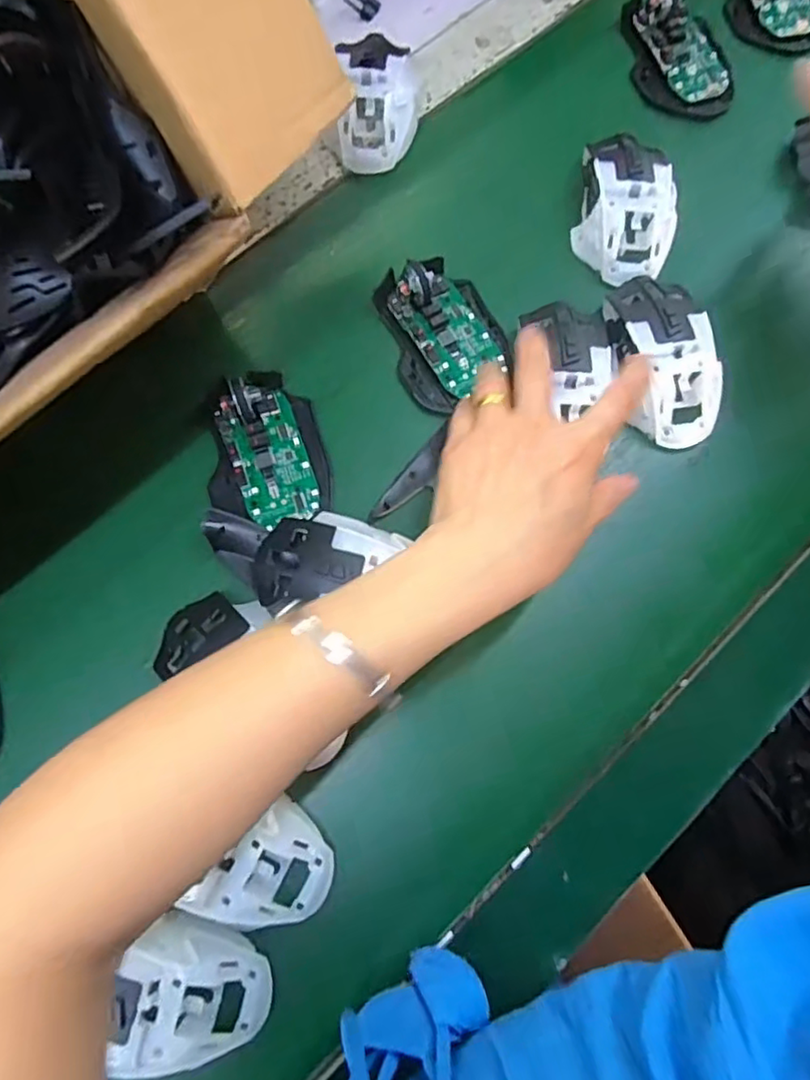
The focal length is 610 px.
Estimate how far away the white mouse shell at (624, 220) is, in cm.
41.7
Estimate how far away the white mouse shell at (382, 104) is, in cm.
43.7
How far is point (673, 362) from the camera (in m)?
0.369
